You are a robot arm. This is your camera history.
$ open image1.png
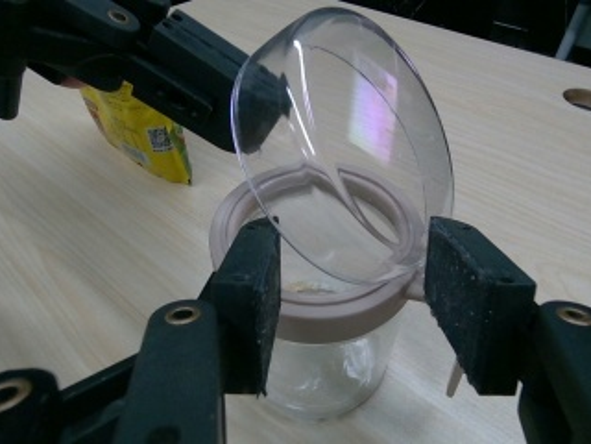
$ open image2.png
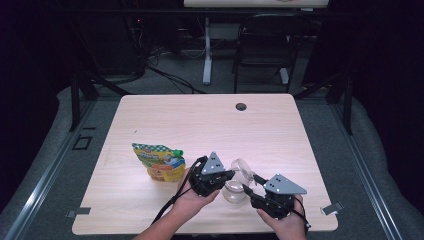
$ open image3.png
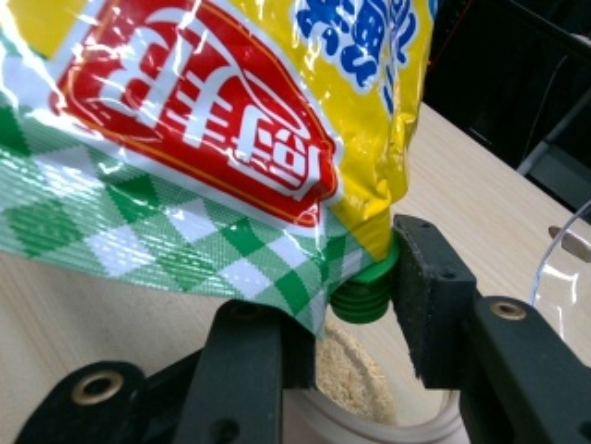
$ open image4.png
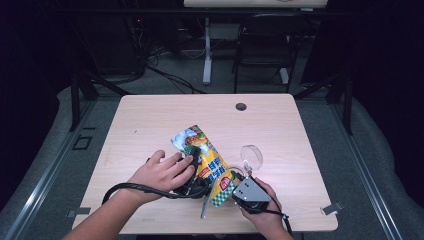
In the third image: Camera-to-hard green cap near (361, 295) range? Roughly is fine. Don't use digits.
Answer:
nine centimetres
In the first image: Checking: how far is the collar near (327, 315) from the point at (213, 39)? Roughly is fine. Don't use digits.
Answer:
nine centimetres
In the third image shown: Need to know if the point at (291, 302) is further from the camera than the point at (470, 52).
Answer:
no
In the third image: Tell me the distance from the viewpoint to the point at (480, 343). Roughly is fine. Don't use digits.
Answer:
seven centimetres
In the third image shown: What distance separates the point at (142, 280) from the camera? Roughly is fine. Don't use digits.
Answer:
six centimetres
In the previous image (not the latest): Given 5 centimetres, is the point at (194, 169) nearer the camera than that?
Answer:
no
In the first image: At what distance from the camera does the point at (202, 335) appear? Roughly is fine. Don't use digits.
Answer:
six centimetres
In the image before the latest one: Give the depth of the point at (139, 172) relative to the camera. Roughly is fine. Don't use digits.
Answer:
six centimetres
